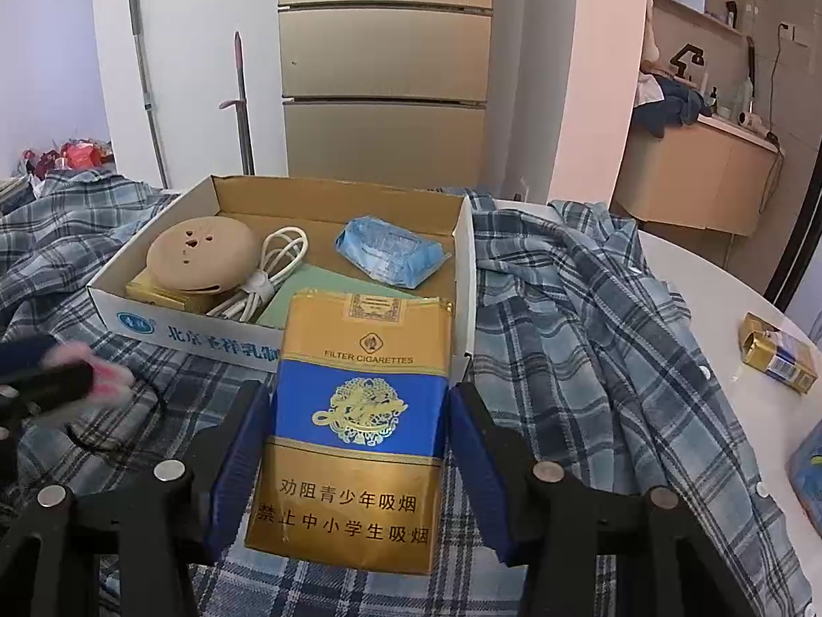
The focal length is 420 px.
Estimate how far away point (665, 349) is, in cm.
19.6
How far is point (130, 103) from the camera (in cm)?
148.0
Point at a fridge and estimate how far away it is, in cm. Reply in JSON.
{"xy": [383, 33], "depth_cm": 87.9}
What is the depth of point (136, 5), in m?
1.224
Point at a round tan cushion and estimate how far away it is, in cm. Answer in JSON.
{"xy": [202, 254], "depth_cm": 27.2}
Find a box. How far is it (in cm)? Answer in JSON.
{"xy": [287, 210], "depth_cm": 38.0}
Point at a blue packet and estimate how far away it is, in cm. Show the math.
Pixel: (389, 247)
Opposite edges: (339, 235), (435, 272)
Apparent size = √((435 - 339)² + (272 - 235)²) = 103 px
True size ≈ 7.9 cm
Distance = focal length × true size / apparent size = 420 × 7.9 / 103 = 32.2 cm
